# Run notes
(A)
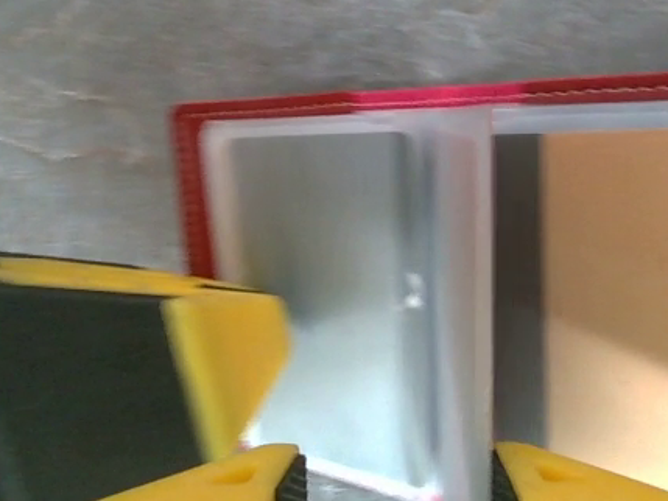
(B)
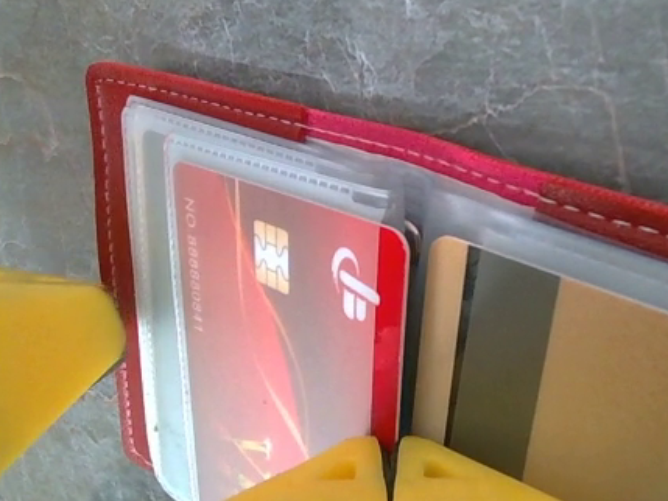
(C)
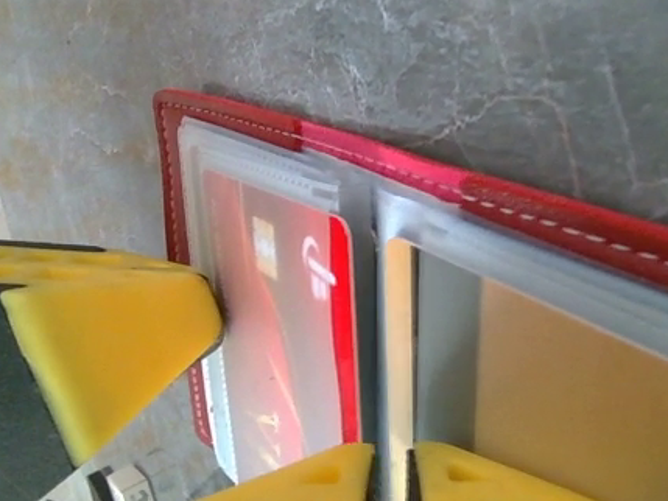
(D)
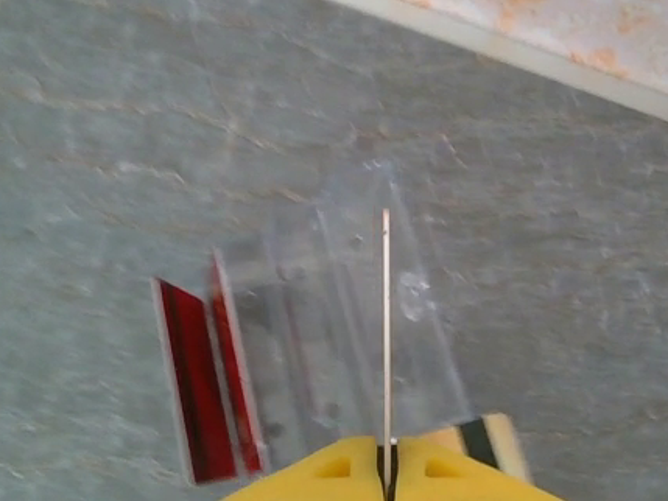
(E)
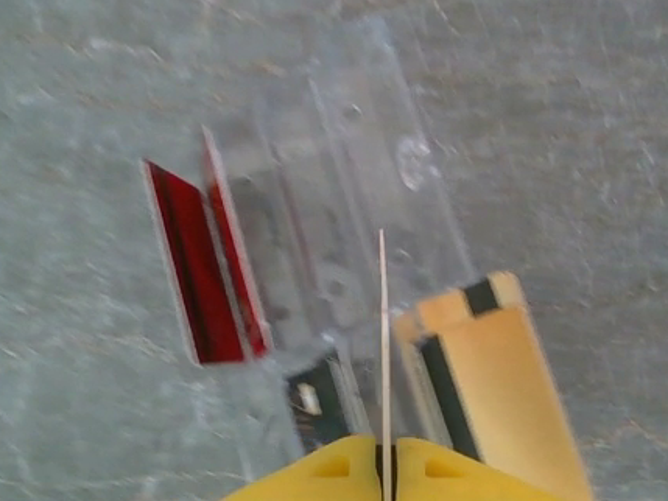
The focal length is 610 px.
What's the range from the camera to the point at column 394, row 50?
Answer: 31.8 cm
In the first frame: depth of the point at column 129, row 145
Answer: 20.1 cm
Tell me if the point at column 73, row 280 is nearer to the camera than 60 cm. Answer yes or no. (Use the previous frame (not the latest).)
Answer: yes
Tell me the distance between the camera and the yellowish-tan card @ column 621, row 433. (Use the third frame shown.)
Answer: 6.3 cm
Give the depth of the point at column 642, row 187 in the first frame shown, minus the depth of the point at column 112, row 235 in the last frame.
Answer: -19.3 cm
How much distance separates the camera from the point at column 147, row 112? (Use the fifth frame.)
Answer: 31.3 cm
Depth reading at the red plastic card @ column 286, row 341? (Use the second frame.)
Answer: 10.4 cm
